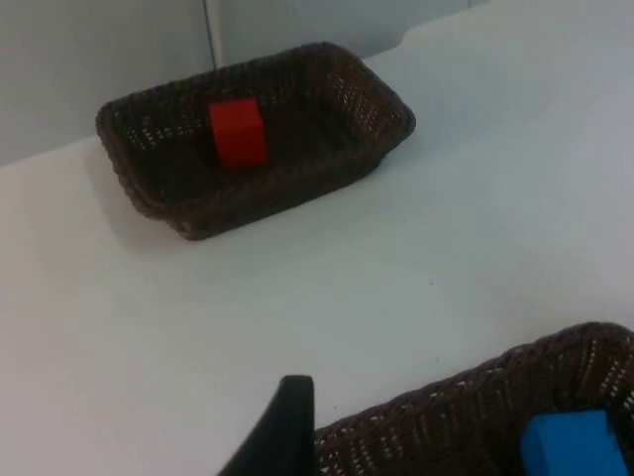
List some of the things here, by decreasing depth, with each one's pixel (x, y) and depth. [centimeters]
1. brown wicker basket: [330, 121]; 70.5 cm
2. red cube: [238, 126]; 60.8 cm
3. brown wicker basket: [474, 421]; 44.8 cm
4. blue cube: [582, 443]; 40.2 cm

